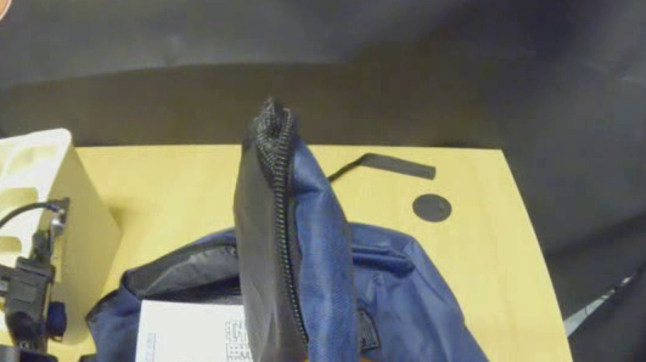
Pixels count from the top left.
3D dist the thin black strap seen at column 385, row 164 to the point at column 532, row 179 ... 272 mm
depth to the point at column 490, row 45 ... 500 mm
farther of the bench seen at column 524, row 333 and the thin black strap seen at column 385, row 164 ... the thin black strap
